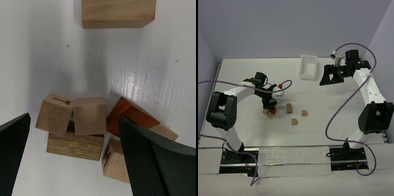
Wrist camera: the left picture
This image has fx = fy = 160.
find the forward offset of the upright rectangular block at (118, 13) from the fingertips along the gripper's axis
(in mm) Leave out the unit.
53
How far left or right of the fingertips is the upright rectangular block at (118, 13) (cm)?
right 3.6
